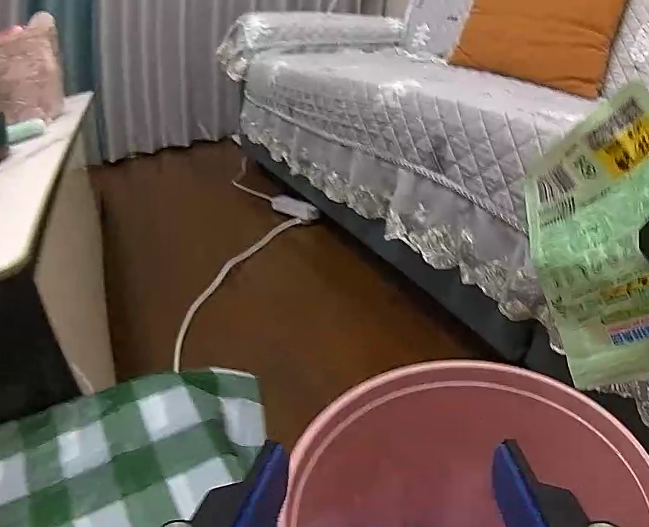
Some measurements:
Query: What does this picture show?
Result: It shows a home interior seen from a gripper's camera, with a pink bin and a checked cloth in front of a sofa draped in a silvery quilted cover.
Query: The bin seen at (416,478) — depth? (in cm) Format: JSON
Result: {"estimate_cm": 33.9}
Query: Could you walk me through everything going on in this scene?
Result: A gripper's dark blue and black fingertips reach in from the bottom edge over a pink round bin, next to a green and white checked cloth. Behind them, a sofa with a silvery quilted cover and an orange cushion stands on a brown floor, with a white power strip and cable beside it. A green plastic package is at the right, a pale-topped cabinet is at the left, and grey curtains hang at the back.
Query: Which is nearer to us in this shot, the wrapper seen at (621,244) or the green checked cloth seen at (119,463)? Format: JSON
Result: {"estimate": "wrapper"}
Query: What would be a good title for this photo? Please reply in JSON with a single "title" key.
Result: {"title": "Pink Bin Beside a Quilted Sofa"}
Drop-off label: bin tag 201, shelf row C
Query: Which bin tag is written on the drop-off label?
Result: Bin tag 201
